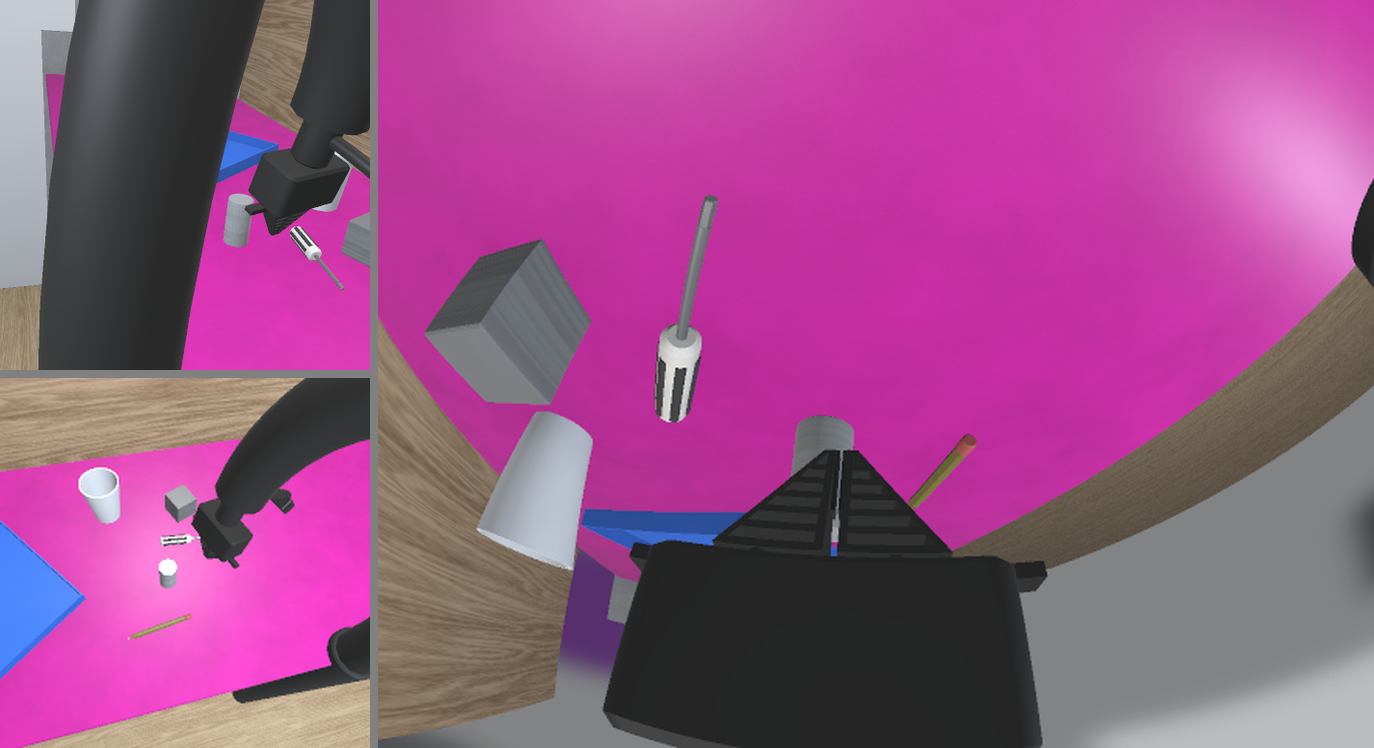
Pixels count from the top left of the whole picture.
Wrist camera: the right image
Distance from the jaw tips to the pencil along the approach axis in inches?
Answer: 2.8
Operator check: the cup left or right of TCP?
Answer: left
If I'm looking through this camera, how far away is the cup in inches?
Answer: 8.0
